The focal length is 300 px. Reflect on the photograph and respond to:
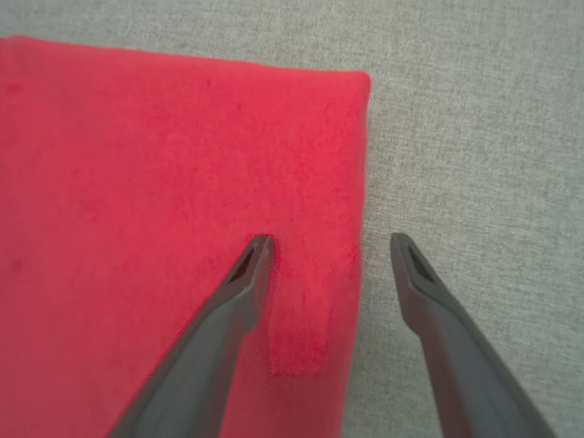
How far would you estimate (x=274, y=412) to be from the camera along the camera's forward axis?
0.335ft

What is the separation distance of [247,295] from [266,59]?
4.30 inches

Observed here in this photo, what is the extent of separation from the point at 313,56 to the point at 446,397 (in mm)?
135

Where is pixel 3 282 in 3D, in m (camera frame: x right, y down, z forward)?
(-0.109, 0.024, 0.118)

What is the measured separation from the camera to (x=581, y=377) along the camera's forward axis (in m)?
0.102

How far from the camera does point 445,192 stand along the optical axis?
4.60 inches

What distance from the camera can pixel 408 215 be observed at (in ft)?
0.389

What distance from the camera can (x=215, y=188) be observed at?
0.354ft

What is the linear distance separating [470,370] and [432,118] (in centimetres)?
10.0

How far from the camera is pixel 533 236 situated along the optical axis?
4.31 inches

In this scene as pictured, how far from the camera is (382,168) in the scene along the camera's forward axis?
12.2 centimetres

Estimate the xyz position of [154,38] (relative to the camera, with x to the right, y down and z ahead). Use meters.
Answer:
(-0.066, -0.088, 0.148)

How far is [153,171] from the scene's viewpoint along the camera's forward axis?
11.2cm

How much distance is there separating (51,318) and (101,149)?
2.54 inches

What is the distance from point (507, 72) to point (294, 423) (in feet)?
0.534

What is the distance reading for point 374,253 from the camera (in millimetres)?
120

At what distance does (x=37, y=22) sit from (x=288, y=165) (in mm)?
173

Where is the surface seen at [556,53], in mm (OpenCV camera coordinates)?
(115, -72, 116)

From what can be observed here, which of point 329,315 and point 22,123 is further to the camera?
point 22,123
